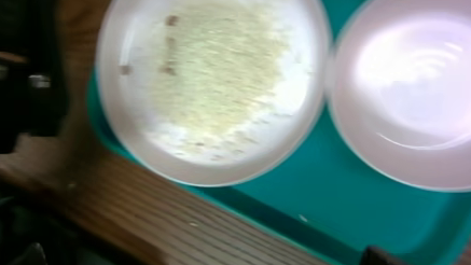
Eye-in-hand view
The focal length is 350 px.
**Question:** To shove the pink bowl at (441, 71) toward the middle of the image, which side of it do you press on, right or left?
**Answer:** right

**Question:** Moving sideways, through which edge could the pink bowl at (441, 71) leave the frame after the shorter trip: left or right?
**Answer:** right

